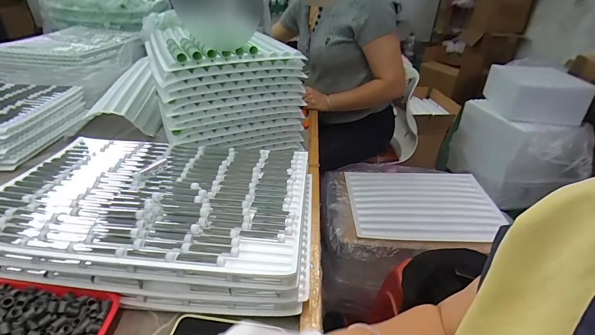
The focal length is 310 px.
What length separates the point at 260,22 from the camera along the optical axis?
3.778ft

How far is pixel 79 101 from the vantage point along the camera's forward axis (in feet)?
3.20

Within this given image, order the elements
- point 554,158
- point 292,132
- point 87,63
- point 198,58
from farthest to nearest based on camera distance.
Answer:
point 554,158 → point 87,63 → point 292,132 → point 198,58

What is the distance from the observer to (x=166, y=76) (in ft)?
1.99

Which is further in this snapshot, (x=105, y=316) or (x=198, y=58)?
(x=198, y=58)

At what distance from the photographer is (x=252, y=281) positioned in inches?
16.09

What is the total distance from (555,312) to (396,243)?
697mm

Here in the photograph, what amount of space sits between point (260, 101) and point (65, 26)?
1192 millimetres

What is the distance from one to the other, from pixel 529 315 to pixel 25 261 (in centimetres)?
55.3

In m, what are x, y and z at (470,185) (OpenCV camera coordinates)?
(0.590, 0.060, 1.062)

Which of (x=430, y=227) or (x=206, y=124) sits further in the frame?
(x=430, y=227)

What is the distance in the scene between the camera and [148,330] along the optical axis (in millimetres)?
428

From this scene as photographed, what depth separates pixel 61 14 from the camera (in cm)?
132.4

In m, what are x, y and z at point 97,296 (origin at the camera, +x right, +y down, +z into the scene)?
(-0.270, 0.175, 0.422)

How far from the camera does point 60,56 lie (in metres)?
0.98

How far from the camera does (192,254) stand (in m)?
0.40

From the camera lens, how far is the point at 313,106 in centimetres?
107.1

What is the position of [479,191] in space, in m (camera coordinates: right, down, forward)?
(0.605, 0.079, 1.039)

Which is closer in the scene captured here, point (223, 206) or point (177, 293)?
point (177, 293)

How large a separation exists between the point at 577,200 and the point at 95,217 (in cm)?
53.1

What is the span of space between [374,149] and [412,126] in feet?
0.58

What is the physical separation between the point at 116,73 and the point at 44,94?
0.804 ft

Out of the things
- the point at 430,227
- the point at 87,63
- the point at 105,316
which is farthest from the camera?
the point at 87,63
